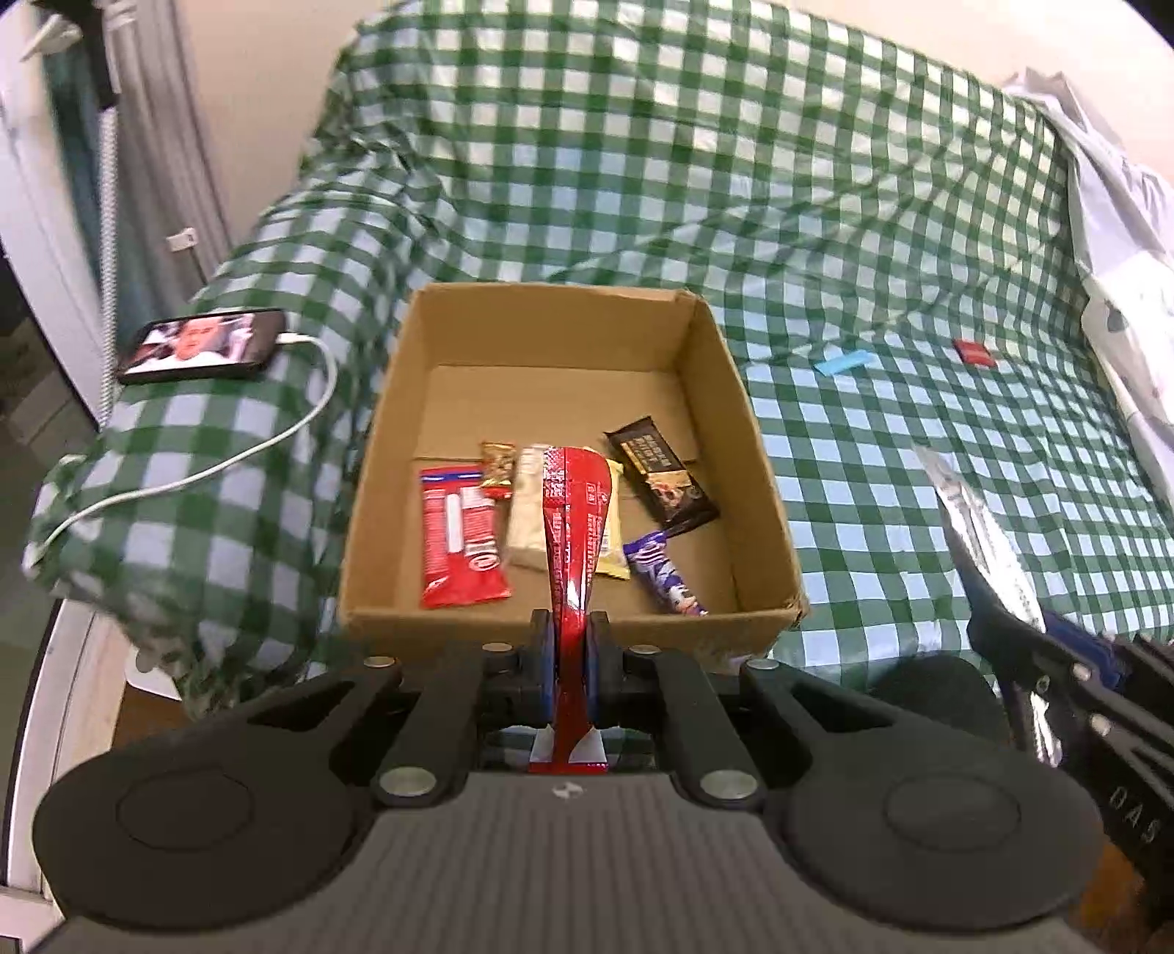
If this shot were printed on clear film and looked at from the front, would the red sachet at <462, 568> appear on the left or right of the dark chocolate bar at <658, 475>?
A) left
B) right
A
With a horizontal ruler's zero at the left edge of the photo, which has the smaller reading, the dark chocolate bar at <658, 475> or the red sachet at <462, 568>?
A) the dark chocolate bar
B) the red sachet
B
